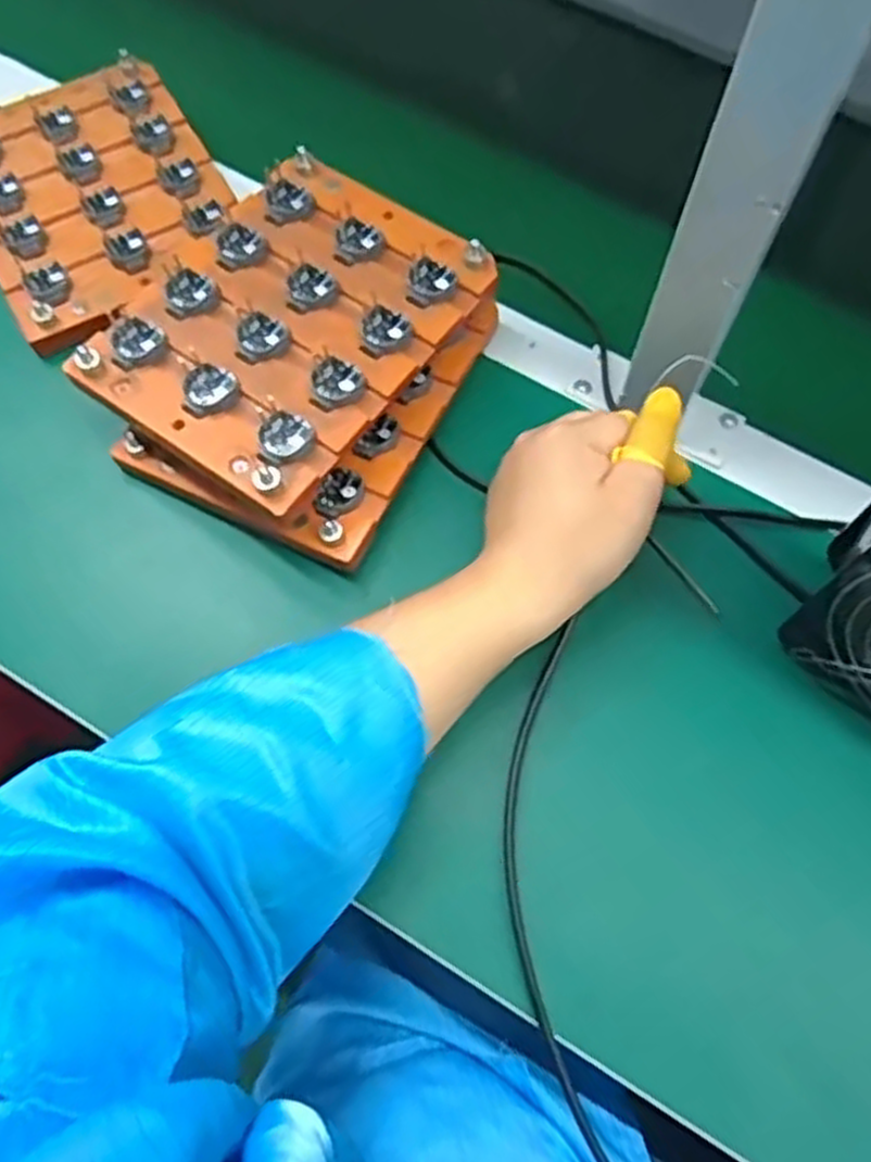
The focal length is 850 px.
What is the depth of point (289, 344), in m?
0.445
